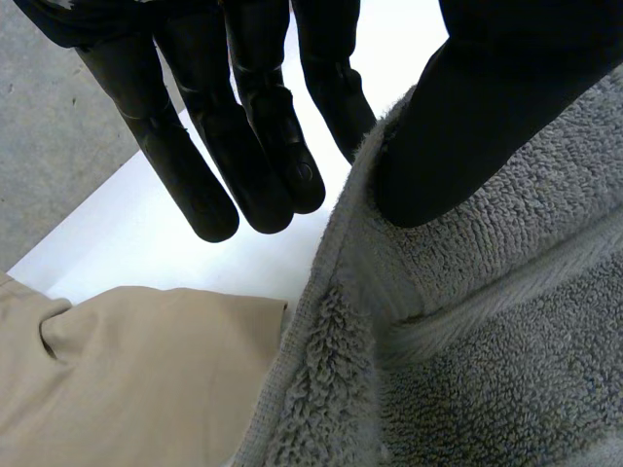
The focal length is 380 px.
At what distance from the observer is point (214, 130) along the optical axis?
0.396 ft

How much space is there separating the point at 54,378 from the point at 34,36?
1.434 feet

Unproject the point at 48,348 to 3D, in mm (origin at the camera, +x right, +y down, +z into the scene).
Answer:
(-167, 71, 240)

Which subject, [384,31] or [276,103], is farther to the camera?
[384,31]

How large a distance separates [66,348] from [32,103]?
1.280 feet

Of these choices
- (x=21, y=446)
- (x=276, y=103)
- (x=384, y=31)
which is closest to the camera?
(x=276, y=103)

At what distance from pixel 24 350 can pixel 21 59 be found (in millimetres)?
397

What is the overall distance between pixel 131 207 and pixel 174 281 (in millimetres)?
173

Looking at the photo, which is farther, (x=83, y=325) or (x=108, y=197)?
(x=108, y=197)

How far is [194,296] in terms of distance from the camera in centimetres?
22.9

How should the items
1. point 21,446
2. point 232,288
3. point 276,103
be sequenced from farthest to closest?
point 232,288, point 21,446, point 276,103

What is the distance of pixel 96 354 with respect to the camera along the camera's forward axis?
0.217 m

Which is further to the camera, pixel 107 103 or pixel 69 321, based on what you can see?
pixel 107 103

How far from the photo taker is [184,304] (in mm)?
226

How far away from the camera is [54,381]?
228 mm

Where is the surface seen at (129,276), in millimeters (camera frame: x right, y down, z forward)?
(-181, 40, 378)

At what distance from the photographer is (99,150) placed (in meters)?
0.538

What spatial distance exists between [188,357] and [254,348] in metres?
0.037

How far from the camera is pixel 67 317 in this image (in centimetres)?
24.3

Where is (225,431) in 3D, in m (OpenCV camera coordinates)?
(-0.039, 0.088, 0.171)

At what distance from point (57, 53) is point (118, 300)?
40.8 cm

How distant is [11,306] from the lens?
35.4 centimetres

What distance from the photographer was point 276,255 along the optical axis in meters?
0.317
